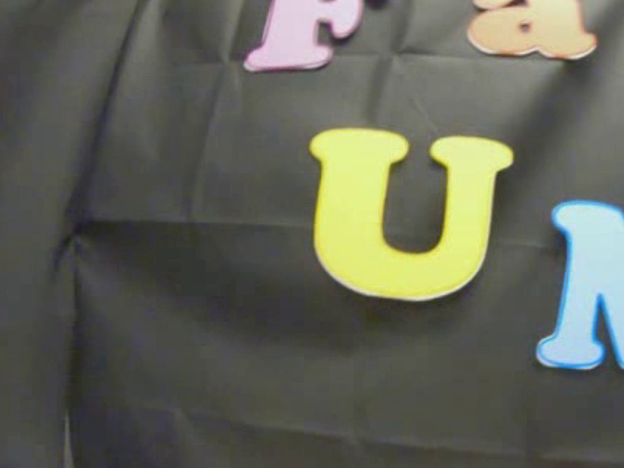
<question>Depth of the point at column 334, row 257 from the viewer? In centimetres, please.</question>
<answer>86.2 cm</answer>
<question>I'd like the distance from the camera to the point at column 373, row 162. In centimetres, please.</question>
<answer>87.2 cm</answer>
<question>What is the depth value of the point at column 587, row 212? In centimetres, please.</question>
<answer>75.3 cm</answer>
<question>I'd like the distance from the camera to the point at column 300, row 28. In centimetres, please.</question>
<answer>96.2 cm</answer>
<question>Is the separation between the point at column 257, row 329 and the camera under 40 cm?</question>
<answer>Nope</answer>
